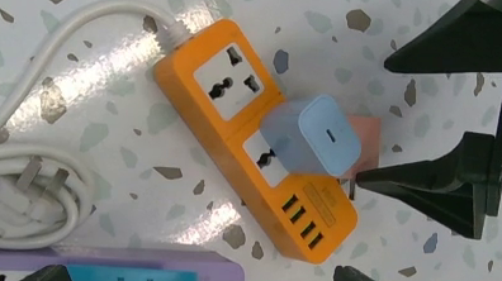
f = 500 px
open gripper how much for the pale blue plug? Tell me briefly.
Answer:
Edge to edge, the pale blue plug spans 4.6 centimetres.
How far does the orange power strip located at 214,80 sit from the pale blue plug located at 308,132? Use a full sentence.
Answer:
The pale blue plug located at 308,132 and the orange power strip located at 214,80 are 6.2 centimetres apart.
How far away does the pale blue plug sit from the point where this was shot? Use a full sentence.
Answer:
The photo places the pale blue plug at a depth of 25.7 centimetres.
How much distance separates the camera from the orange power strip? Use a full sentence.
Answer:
The camera is separated from the orange power strip by 27.7 centimetres.
